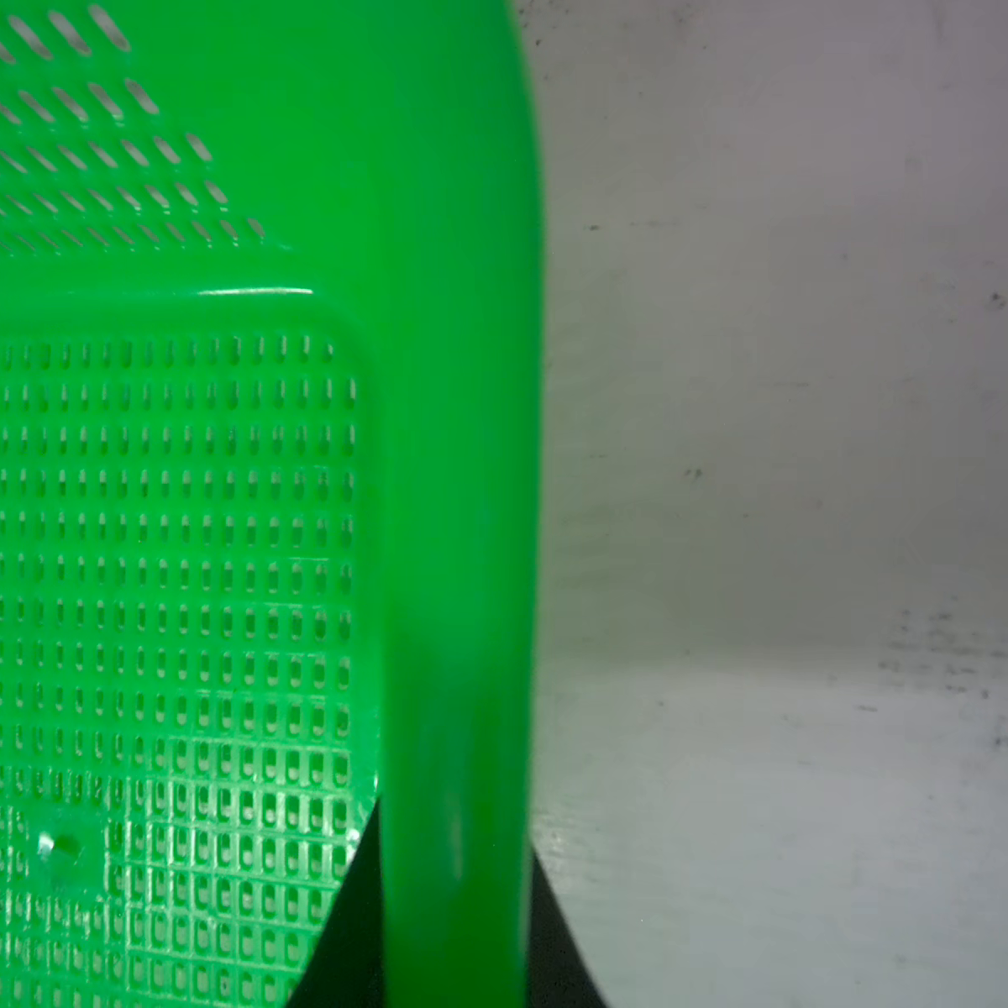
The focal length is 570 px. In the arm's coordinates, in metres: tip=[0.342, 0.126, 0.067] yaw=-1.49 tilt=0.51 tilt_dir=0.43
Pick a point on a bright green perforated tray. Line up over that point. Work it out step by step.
Bright green perforated tray: at (91, 296)
Going straight down, the gripper lands at: (485, 711)
Gap right in the picture ≈ -0.108 m
Gap up in the picture ≈ 0.102 m
Picture right, in the arm's axes = (cos(yaw), sin(yaw)) = (cos(-1.49), sin(-1.49)) = (0.081, -0.997)
Picture up, in the arm's axes = (-sin(yaw), cos(yaw)) = (0.997, 0.081)
Move = gap right * picture right + gap up * picture up = -0.108 * (0.081, -0.997) + 0.102 * (0.997, 0.081) = (0.093, 0.116) m
Goal = tip + move = (0.342, 0.126) + (0.093, 0.116) = (0.435, 0.242) m
Length of the move = sqrt(0.093^2 + 0.116^2) = 0.149 m
Lined up before moving (within 0.02 m)? 0.149 >= 0.02, so no
